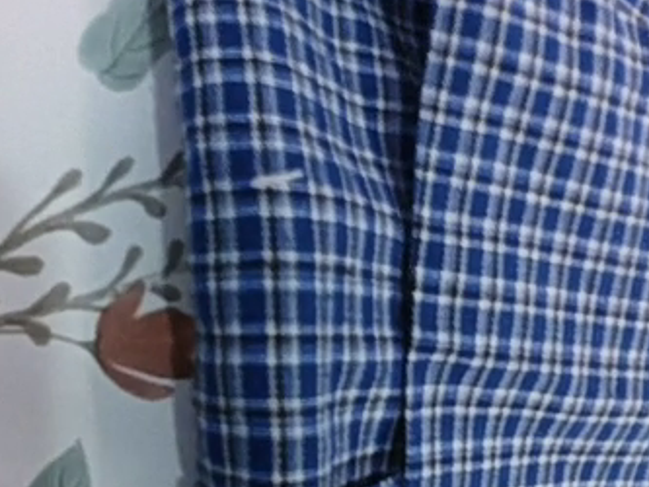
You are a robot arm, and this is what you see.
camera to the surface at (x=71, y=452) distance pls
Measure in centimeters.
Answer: The depth is 8.6 cm.
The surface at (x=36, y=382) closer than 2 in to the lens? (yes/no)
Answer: no
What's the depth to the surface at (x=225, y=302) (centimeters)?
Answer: About 9.1 cm from the camera.
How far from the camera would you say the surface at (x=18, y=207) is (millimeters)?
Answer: 86 mm, roughly.
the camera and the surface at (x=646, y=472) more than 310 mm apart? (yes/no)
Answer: no
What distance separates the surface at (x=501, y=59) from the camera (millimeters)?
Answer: Approximately 110 mm.
